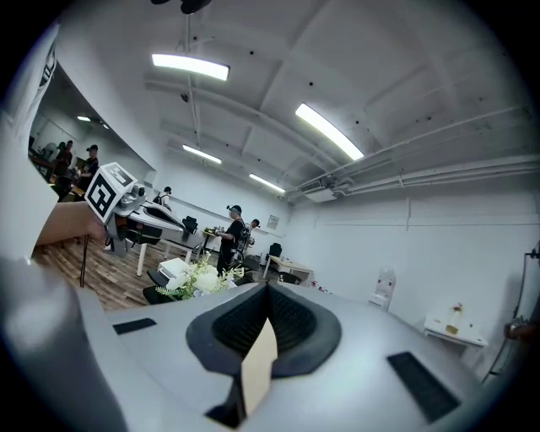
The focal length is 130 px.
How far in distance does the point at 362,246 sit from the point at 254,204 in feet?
12.23

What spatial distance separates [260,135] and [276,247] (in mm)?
3830

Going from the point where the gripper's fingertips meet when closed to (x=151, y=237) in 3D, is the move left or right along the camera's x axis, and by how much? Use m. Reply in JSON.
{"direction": "left", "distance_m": 0.204}

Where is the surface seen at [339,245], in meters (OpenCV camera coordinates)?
(1.625, 0.665, 2.731)

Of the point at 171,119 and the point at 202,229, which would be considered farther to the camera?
the point at 202,229

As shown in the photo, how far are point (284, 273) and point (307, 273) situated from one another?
104.6 cm

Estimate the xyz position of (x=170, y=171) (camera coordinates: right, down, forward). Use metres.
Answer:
(-3.489, -1.602, 3.640)

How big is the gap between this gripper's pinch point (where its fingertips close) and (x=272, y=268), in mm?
4996

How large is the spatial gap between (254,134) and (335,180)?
2.26 metres

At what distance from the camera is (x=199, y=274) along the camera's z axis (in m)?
0.31

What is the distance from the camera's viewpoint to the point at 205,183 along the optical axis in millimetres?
4136

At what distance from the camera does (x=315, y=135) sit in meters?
2.28

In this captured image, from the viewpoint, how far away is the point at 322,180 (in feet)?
9.79

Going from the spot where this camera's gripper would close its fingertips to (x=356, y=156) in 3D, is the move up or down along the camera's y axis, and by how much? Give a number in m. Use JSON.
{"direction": "up", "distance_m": 0.968}

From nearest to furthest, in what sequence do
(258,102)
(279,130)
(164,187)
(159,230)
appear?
(159,230) → (258,102) → (279,130) → (164,187)

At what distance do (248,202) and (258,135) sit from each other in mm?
2494

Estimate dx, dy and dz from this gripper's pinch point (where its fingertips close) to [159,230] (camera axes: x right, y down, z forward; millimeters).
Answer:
(-189, -30, 76)

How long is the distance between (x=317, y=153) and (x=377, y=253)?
7.870 ft

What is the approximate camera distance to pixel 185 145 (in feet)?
9.13

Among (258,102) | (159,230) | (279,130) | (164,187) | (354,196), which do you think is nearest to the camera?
(159,230)

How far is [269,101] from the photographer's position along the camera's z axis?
185.2 cm

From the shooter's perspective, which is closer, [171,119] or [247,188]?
[171,119]

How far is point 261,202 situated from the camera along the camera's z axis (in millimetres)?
4914

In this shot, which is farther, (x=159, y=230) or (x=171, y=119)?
(x=171, y=119)

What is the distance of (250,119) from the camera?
2.13m

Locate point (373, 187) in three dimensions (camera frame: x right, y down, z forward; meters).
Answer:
(1.956, -0.565, 1.997)

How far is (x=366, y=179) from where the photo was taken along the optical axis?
8.130ft
